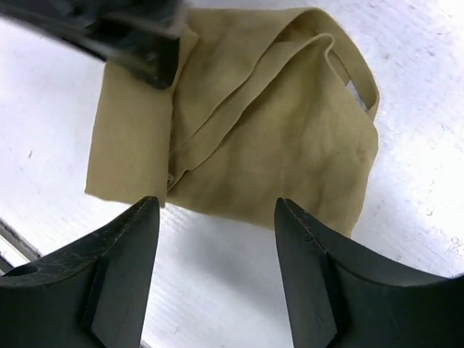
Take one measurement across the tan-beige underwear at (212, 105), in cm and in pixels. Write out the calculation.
True size ≈ 12.6 cm
Opposite edges: (102, 89), (376, 131)
Apparent size = √((376 − 102)² + (131 − 89)²) = 277 px
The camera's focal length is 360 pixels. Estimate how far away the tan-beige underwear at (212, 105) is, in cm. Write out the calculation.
Distance from the camera = focal length × true size / apparent size = 360 × 12.6 / 277 = 16.4 cm
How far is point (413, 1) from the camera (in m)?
0.169
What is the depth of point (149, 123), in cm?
16.4
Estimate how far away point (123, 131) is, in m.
0.162
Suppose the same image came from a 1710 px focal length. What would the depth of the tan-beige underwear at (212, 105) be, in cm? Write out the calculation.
Distance from the camera = focal length × true size / apparent size = 1710 × 12.6 / 277 = 77.8 cm
